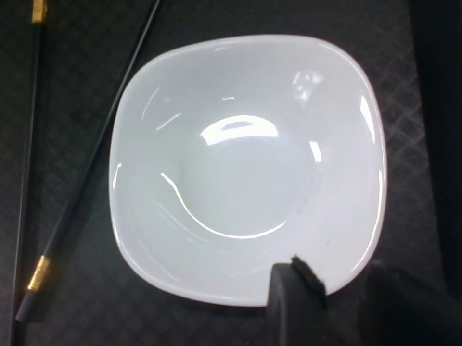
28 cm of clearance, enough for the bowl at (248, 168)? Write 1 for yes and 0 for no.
1

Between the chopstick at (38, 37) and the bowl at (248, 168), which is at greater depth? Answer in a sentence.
Of the chopstick at (38, 37) and the bowl at (248, 168), the one sitting further away is the chopstick.

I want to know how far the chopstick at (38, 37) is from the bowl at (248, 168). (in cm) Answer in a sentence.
The distance from the chopstick at (38, 37) to the bowl at (248, 168) is 16.1 cm.

